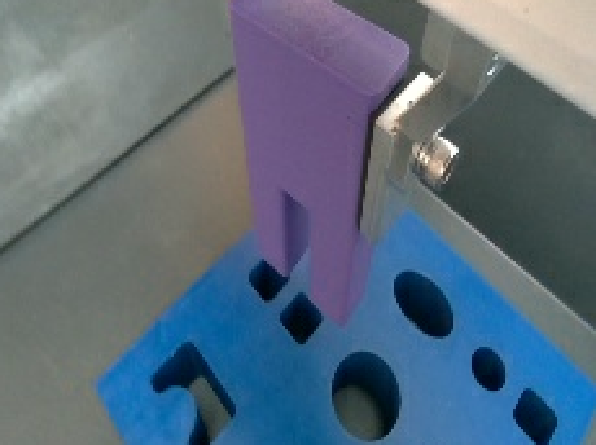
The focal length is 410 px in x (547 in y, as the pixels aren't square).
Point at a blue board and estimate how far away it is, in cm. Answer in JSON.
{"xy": [470, 402], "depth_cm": 25.0}
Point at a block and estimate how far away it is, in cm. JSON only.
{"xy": [312, 73], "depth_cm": 11.3}
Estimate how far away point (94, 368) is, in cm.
30.4
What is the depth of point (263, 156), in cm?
15.1
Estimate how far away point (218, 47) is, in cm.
44.8
